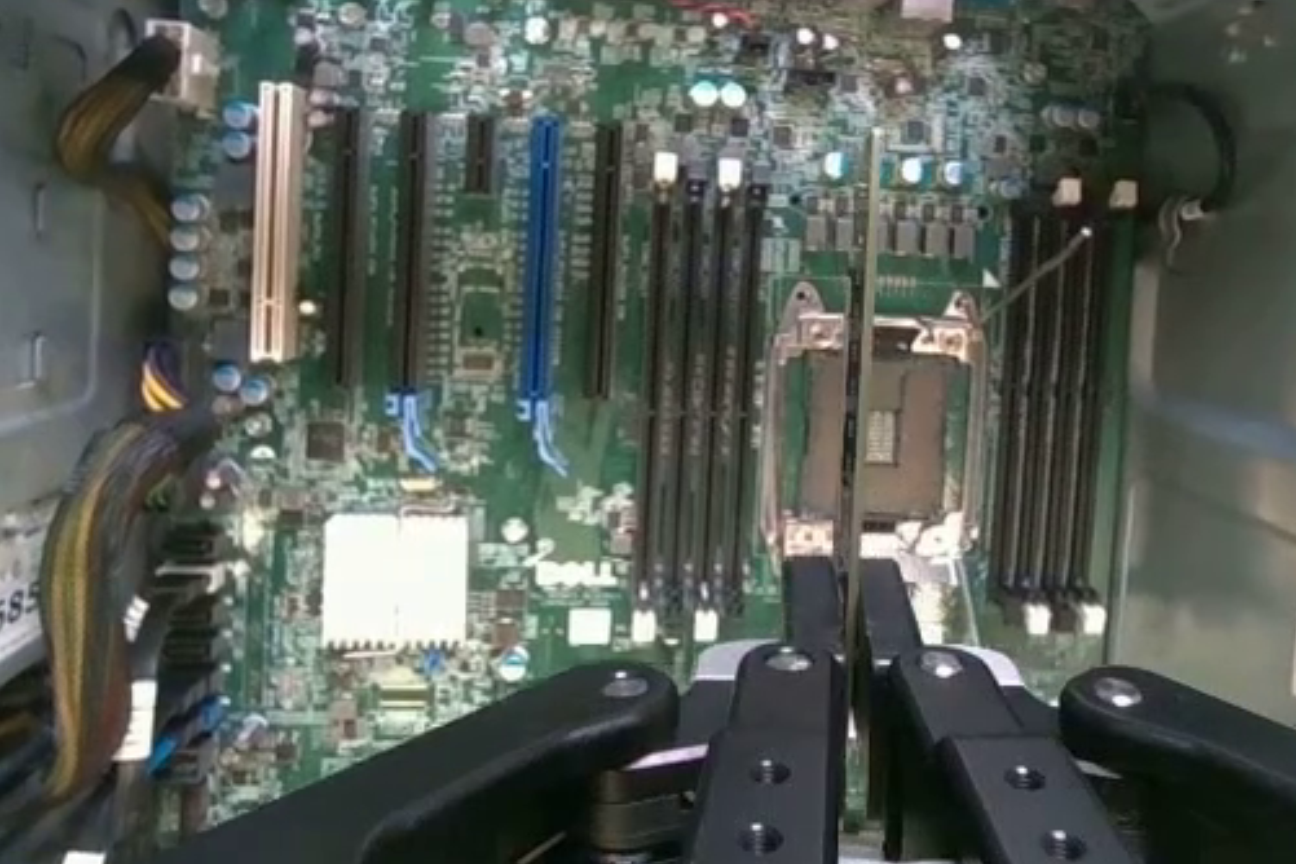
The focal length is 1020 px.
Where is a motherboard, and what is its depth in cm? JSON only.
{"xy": [516, 252], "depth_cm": 33.2}
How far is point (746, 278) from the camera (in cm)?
34.0
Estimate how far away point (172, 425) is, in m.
0.256
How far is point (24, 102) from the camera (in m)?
0.252
